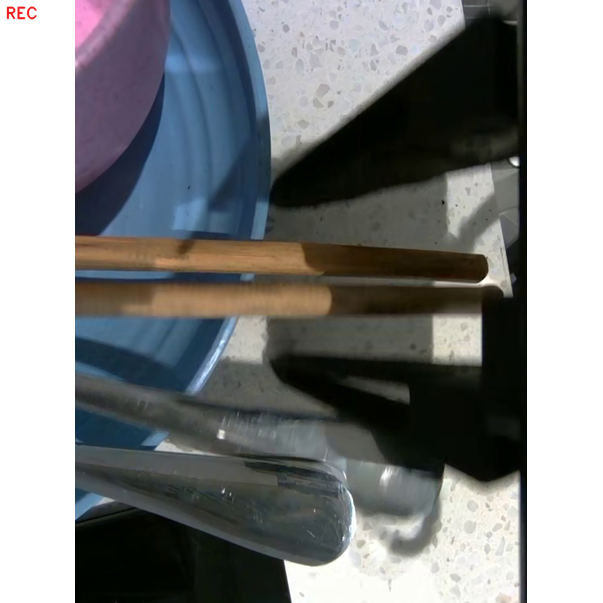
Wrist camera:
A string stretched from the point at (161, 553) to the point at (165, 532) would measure 0.006m.
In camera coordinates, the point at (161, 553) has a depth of 0.116m.
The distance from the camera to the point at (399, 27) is 0.141m.
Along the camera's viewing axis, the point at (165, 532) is 0.116m out.
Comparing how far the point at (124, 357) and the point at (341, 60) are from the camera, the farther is the point at (341, 60).
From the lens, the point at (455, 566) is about 0.139m away.
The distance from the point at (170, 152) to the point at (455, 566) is 0.166m.
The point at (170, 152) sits 0.120m from the camera.
